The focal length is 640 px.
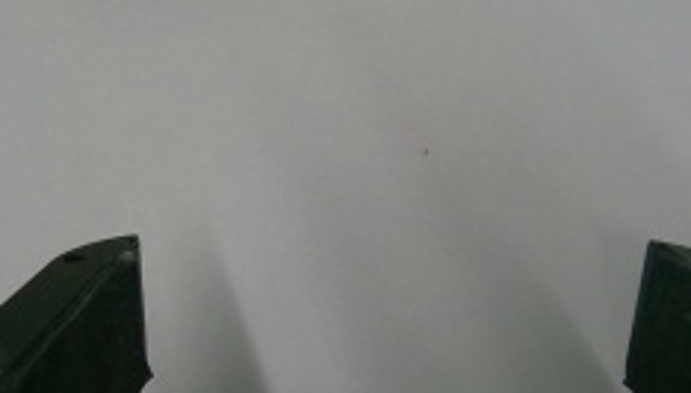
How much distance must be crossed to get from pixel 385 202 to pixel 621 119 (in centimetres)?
5.2

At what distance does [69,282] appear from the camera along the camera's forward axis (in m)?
0.070

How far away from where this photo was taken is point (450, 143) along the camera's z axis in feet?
0.447

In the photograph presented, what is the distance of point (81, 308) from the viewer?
6.5 cm

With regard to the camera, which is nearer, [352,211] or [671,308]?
[671,308]

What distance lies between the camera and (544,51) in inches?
5.74

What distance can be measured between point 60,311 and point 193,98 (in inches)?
3.60

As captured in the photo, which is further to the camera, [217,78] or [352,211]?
[217,78]

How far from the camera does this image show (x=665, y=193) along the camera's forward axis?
0.414 ft

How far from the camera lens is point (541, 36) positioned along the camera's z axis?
148mm

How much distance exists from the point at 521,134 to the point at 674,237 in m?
0.035

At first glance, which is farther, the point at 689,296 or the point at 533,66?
the point at 533,66

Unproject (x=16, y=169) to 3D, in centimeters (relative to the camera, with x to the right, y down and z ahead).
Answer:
(-7.4, -0.6, 14.2)

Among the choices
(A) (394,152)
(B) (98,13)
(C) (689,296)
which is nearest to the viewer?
(C) (689,296)

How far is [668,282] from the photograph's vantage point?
83 mm

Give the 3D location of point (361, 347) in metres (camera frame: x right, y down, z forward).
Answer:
(0.003, 0.028, 0.117)

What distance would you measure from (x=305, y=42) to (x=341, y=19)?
0.036 ft

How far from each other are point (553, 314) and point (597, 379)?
13 millimetres

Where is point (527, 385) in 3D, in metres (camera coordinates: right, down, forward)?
(0.031, 0.033, 0.111)

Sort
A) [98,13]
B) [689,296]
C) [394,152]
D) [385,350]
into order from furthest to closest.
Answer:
[98,13] > [394,152] > [385,350] > [689,296]

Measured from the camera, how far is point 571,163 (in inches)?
5.17

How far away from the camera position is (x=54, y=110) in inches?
5.89
